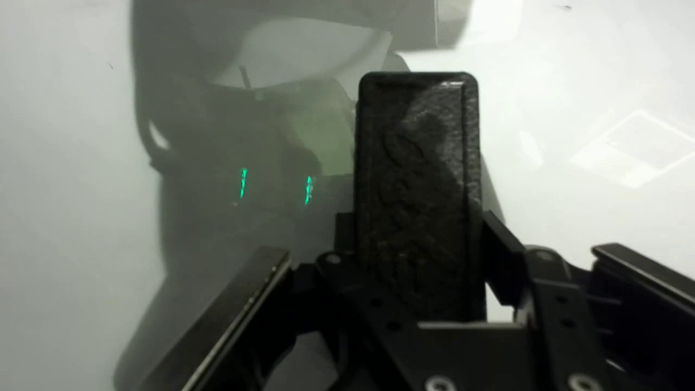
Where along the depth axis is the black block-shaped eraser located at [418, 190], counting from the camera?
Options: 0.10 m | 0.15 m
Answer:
0.15 m
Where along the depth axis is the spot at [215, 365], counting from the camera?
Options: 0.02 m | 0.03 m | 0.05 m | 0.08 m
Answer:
0.08 m
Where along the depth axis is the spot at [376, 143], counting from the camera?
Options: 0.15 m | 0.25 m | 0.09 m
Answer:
0.15 m
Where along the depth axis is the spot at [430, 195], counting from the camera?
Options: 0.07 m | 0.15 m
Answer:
0.15 m
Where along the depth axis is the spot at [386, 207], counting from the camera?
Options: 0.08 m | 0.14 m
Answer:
0.14 m
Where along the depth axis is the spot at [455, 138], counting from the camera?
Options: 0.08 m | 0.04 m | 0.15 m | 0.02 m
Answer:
0.15 m
